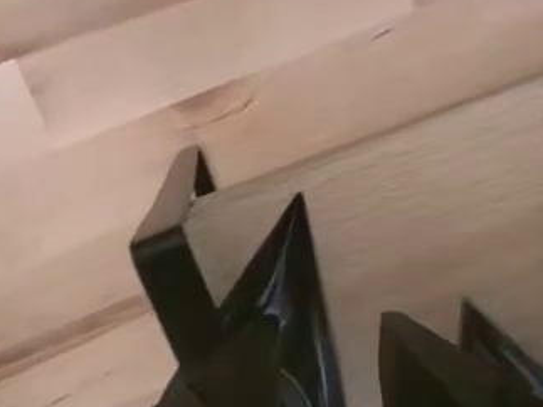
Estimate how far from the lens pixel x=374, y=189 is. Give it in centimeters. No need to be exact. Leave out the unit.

14

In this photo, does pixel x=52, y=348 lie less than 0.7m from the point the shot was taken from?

Yep

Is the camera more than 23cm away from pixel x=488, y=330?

Nope

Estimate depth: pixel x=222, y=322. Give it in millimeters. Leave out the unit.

114

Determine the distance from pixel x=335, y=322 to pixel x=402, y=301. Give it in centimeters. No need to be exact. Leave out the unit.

2

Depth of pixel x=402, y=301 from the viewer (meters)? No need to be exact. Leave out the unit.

0.14

